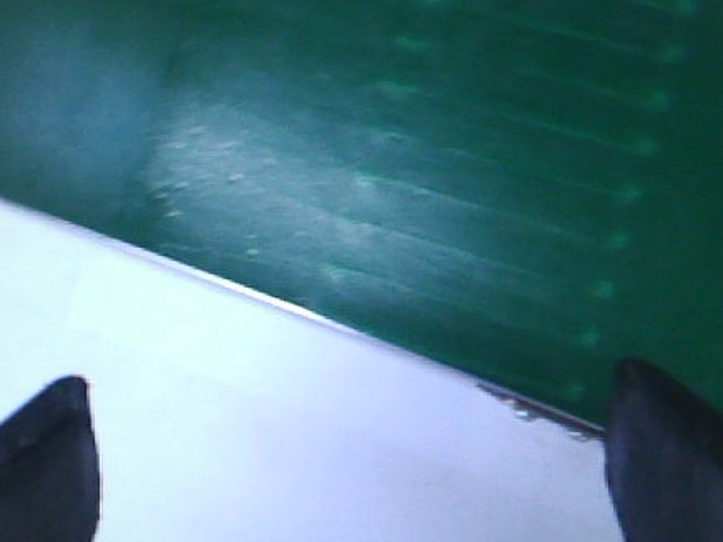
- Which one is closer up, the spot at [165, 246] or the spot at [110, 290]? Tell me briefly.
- Going with the spot at [165, 246].
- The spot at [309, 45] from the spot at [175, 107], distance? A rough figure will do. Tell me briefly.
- About 4cm.
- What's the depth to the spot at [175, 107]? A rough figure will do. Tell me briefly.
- 24cm from the camera.
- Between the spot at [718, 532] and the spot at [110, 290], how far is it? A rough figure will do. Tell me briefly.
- Roughly 26cm in a straight line.
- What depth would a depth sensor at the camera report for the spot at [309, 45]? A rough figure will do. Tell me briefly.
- I'd say 24cm.
